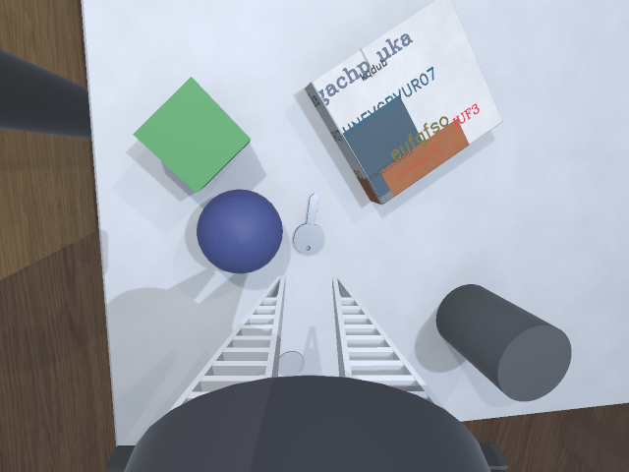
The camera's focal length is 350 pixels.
which farther the key at [310, 231] or the ball at [239, 231]: the key
the box at [406, 101] depth value: 9.4 in
the block at [193, 136] depth estimate: 7.9 in
depth to the cylinder at [504, 342]: 9.4 in
farthest of the surface at [452, 223] and the surface at [620, 431]: the surface at [620, 431]
Euclidean distance the ball at [239, 231] to the key at [310, 231]: 3.0 in
